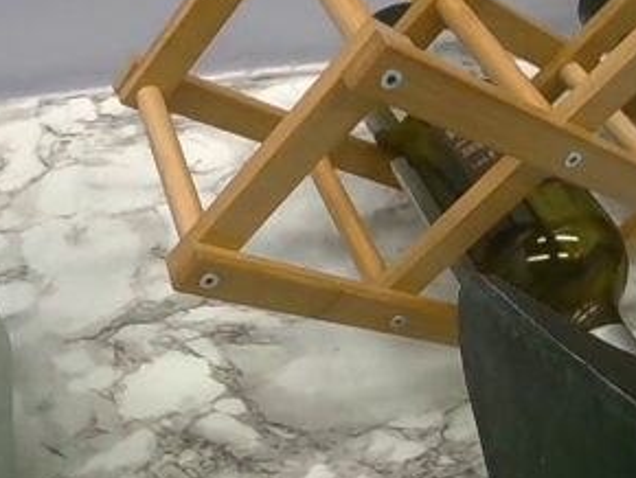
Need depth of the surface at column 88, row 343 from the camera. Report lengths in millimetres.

499 millimetres

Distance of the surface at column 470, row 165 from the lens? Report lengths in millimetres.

414 millimetres

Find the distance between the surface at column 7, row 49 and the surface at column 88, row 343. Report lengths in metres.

0.259 metres

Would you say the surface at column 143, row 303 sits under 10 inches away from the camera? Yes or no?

no

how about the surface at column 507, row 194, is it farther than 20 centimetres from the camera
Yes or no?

yes

